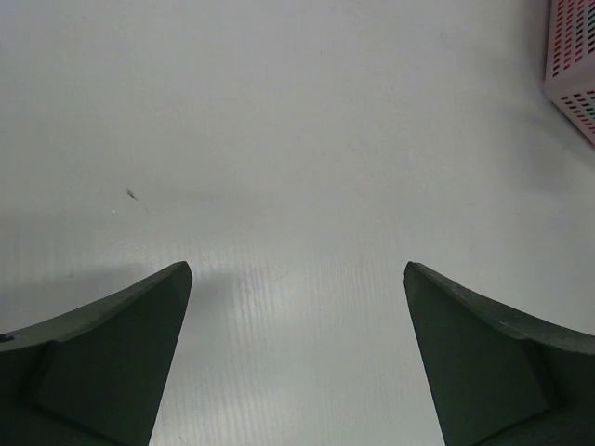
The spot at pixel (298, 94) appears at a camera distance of 10.3 inches.
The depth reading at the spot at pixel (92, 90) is 7.6 inches.
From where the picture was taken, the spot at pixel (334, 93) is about 11.0 inches away.
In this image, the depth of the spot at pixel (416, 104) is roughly 12.8 inches.
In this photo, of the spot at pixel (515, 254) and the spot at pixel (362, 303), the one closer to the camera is the spot at pixel (362, 303).
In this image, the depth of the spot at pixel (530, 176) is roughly 16.2 inches.
